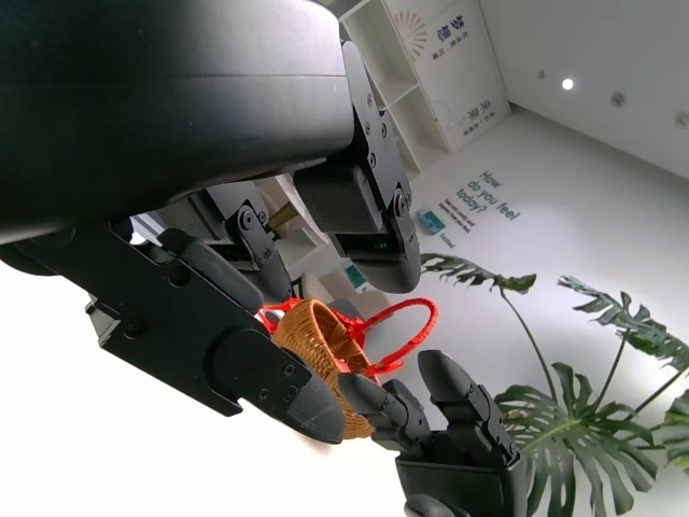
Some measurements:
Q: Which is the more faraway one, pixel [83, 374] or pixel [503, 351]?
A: pixel [503, 351]
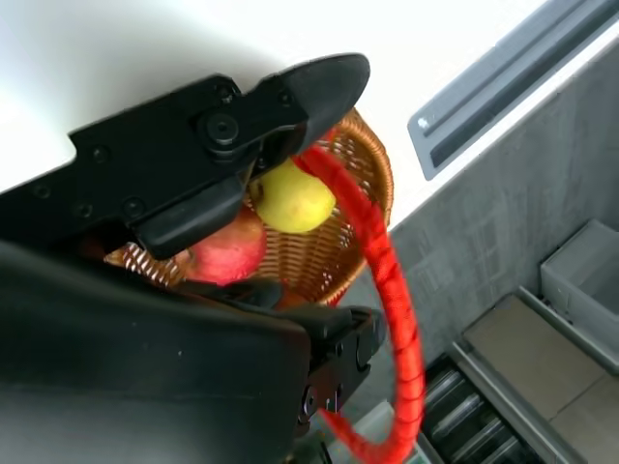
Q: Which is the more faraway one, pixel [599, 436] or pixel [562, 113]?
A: pixel [599, 436]
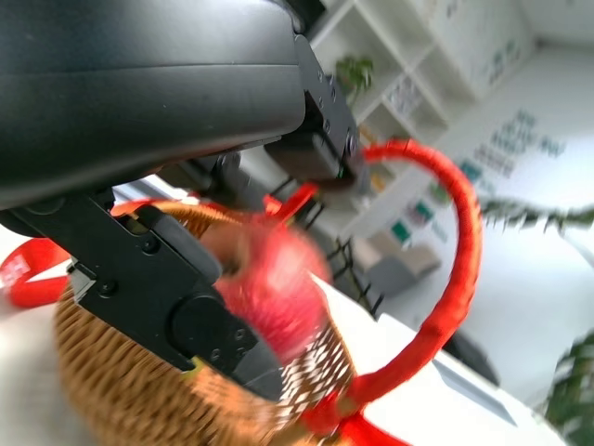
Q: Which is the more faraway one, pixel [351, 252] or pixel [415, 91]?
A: pixel [415, 91]
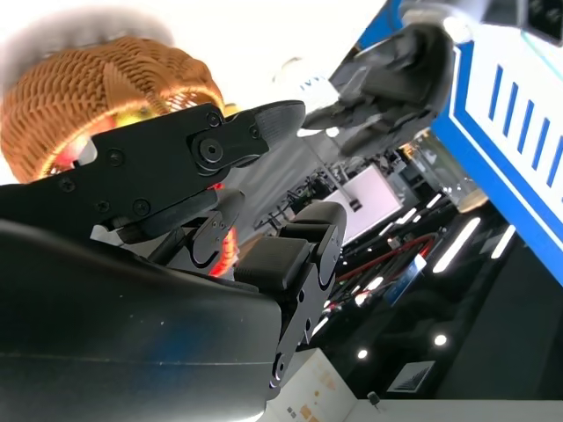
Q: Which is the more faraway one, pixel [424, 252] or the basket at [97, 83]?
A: pixel [424, 252]
